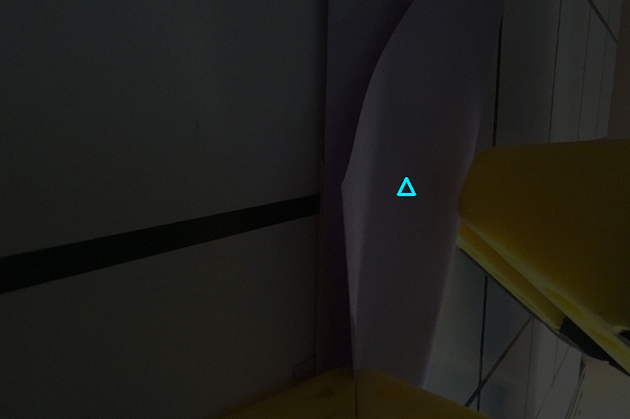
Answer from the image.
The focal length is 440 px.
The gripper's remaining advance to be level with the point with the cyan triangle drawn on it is 3 cm.
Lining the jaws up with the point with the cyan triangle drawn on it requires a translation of 1 cm right and 4 cm up.
